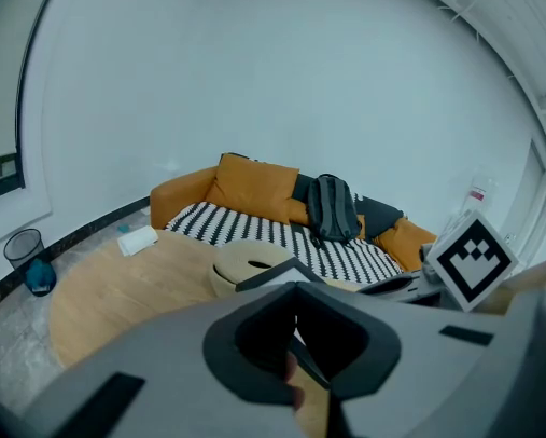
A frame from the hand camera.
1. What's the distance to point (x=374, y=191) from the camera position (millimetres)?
1095 mm.
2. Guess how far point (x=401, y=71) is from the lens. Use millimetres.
696 mm.
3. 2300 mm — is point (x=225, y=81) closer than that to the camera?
Yes.
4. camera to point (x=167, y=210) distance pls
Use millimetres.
669 mm.
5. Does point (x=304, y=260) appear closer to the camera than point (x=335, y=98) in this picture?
Yes.
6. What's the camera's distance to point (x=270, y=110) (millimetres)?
990 mm.
